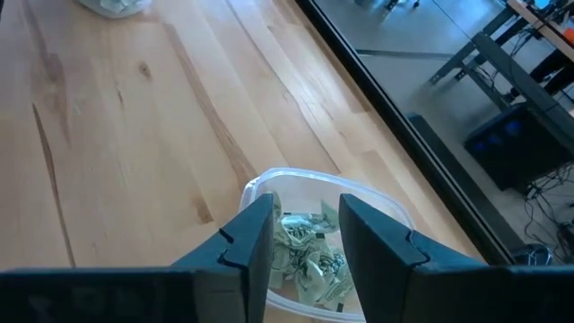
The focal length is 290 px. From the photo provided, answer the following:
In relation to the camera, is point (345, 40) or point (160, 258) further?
point (345, 40)

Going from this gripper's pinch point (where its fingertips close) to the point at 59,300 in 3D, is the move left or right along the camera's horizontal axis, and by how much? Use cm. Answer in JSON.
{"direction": "left", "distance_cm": 3.7}

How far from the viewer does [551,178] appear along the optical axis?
2.405 metres

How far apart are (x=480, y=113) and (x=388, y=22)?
1317 mm

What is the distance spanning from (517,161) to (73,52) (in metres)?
2.607

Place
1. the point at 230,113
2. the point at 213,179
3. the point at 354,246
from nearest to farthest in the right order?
1. the point at 354,246
2. the point at 213,179
3. the point at 230,113

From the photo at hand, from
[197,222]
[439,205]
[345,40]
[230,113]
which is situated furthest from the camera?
[345,40]

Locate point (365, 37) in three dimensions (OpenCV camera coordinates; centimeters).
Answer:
(73.3, -111.2, 264.7)

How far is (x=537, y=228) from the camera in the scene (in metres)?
2.086

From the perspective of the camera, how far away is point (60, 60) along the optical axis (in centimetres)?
23.2

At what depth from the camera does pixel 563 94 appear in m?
2.249

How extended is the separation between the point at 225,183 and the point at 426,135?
7.170ft

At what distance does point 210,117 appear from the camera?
267mm

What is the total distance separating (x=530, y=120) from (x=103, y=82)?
8.277 ft

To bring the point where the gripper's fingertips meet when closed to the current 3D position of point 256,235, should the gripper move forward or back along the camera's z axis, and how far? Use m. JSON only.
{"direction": "back", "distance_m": 0.037}

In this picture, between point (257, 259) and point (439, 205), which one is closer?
point (257, 259)

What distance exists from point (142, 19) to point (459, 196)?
0.403 metres

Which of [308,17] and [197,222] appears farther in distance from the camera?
[308,17]

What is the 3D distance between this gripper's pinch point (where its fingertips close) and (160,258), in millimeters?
127

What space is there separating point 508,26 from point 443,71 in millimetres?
562

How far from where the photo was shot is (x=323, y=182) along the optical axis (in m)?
0.221

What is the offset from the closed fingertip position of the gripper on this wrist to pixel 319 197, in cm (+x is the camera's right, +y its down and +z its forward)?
(1.6, 1.1, 11.6)

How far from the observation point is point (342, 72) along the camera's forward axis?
0.416m

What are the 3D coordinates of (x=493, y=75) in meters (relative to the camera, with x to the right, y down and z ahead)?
(1.945, -0.779, 2.691)

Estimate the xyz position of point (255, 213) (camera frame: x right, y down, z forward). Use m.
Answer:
(-0.009, 0.016, 0.086)

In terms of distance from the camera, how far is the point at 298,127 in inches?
12.26

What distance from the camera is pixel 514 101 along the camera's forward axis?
7.835 ft
